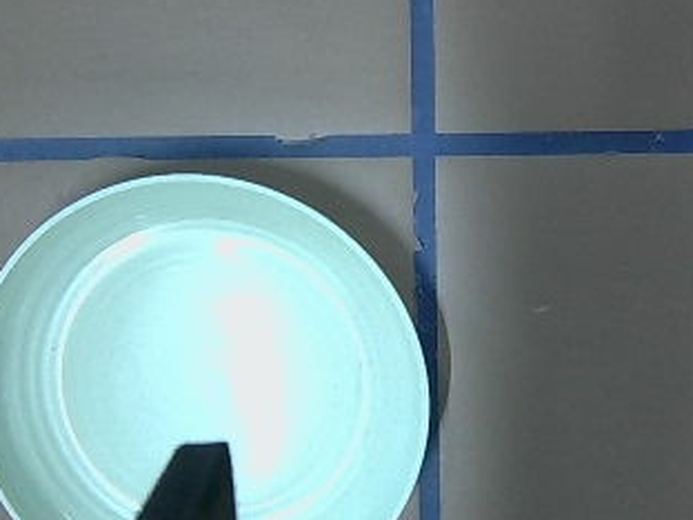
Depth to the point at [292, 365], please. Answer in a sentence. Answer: The point at [292, 365] appears at a camera distance of 46.5 centimeters.
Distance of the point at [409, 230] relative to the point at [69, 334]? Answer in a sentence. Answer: Going straight from the point at [69, 334] to the point at [409, 230] covers 15.6 centimeters.
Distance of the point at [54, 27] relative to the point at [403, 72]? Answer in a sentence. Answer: The point at [403, 72] and the point at [54, 27] are 14.8 centimeters apart.
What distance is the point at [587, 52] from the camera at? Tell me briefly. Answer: The point at [587, 52] sits 42.2 centimeters from the camera.
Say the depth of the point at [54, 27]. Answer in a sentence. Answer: The distance between the camera and the point at [54, 27] comes out to 45.2 centimeters.
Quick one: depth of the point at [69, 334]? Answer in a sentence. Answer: The camera is separated from the point at [69, 334] by 47.3 centimeters.
